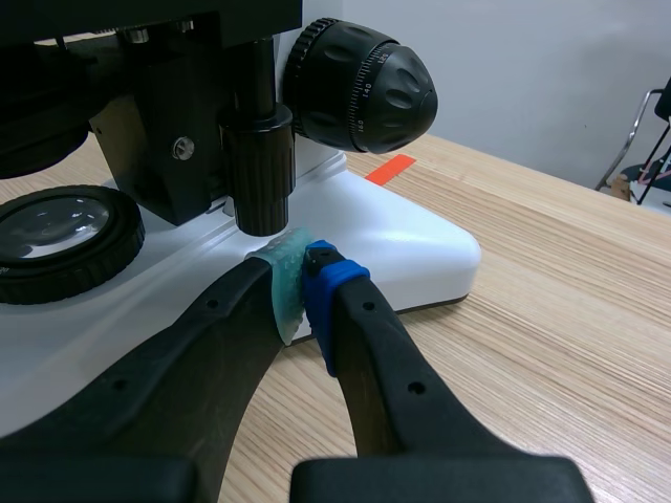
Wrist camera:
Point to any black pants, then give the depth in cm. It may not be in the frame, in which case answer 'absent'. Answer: absent
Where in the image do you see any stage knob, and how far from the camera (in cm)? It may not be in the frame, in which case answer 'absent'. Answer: <259, 156>, 14 cm
